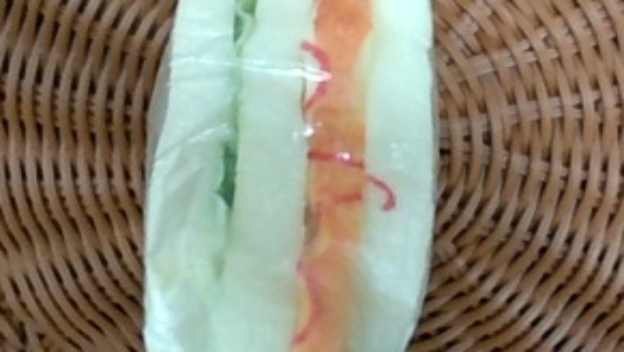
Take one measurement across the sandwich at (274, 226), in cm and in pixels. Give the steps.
Physical size ≈ 4.7 cm
Opposite edges: (144, 226), (432, 226)
Apparent size = 432 − 144 = 288 px
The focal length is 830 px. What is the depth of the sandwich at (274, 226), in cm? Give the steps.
Distance from the camera = focal length × physical size ÷ apparent size = 830 × 4.7 ÷ 288 = 13.5 cm
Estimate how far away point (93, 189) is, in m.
0.23
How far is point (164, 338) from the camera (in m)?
0.13
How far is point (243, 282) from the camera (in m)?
0.13
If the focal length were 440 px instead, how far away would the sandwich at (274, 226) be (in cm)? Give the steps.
Distance from the camera = focal length × physical size ÷ apparent size = 440 × 4.7 ÷ 288 = 7.2 cm
